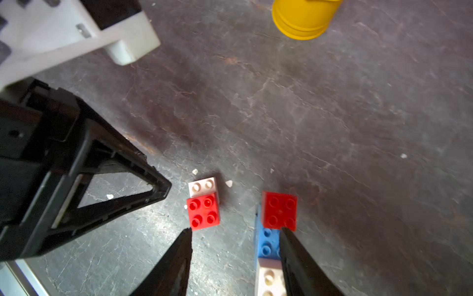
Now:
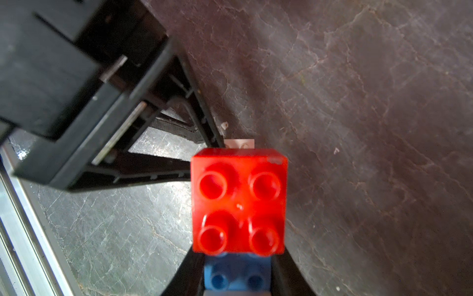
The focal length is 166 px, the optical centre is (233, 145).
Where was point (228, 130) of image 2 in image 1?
[198, 174]
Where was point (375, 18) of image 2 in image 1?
[274, 84]
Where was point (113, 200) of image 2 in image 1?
[116, 253]
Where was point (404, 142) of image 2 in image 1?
[310, 154]
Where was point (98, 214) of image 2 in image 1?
[104, 270]
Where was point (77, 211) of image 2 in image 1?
[85, 272]
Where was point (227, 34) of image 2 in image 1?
[185, 110]
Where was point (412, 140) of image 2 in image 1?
[314, 152]
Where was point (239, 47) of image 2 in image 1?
[195, 117]
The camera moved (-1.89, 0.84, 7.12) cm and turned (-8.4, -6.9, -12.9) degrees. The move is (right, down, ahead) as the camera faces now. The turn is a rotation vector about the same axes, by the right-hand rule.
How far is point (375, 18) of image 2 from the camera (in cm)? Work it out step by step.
In image 1: (274, 84)
Lens distortion: small, but non-square pixels can throw off triangulation
Depth ~ 15.0 cm
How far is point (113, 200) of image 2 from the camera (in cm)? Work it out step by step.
In image 1: (116, 253)
Lens distortion: small, but non-square pixels can throw off triangulation
Depth ~ 17.0 cm
